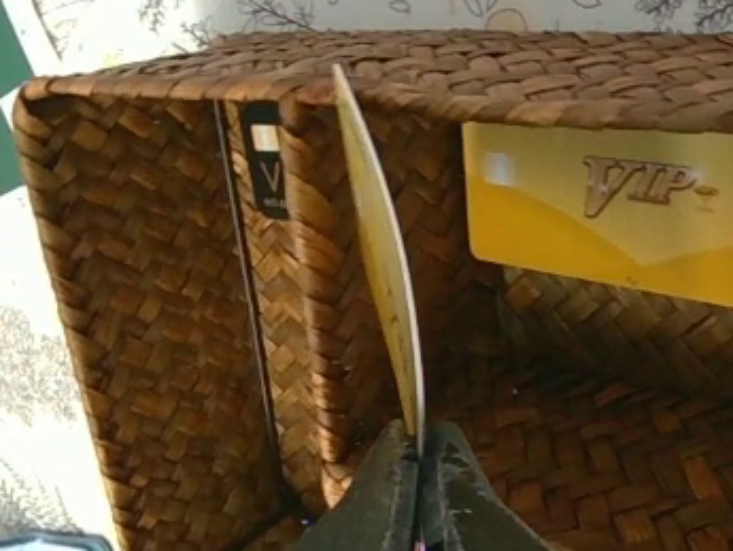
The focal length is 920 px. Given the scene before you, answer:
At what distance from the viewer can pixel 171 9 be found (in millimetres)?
327

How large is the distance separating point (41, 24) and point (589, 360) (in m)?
0.257

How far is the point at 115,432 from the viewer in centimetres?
30.3

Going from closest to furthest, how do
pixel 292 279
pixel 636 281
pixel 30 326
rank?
1. pixel 636 281
2. pixel 292 279
3. pixel 30 326

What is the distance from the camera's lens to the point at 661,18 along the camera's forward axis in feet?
0.707

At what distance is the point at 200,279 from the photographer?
1.047 ft

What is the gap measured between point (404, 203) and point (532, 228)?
0.033m

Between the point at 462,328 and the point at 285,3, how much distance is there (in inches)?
4.55

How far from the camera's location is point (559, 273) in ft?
0.765

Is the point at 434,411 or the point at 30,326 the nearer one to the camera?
the point at 434,411

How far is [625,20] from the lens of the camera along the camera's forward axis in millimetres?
222

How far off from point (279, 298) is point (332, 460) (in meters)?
0.113

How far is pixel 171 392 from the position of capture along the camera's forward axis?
319 millimetres

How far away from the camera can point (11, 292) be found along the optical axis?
0.482 m

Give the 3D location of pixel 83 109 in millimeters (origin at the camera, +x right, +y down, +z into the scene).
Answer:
(-79, -46, 266)

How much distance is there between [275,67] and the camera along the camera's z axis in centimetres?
21.7

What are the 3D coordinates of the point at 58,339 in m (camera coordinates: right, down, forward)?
(-0.154, 0.033, 0.472)

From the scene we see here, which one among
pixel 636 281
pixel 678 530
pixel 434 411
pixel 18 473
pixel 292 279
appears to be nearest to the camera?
pixel 678 530

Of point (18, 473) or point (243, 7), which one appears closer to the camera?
point (243, 7)

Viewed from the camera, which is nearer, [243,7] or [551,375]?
[551,375]

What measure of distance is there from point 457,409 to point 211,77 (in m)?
0.108

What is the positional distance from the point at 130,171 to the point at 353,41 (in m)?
0.083

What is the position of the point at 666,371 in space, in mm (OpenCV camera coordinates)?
(82, 26, 245)
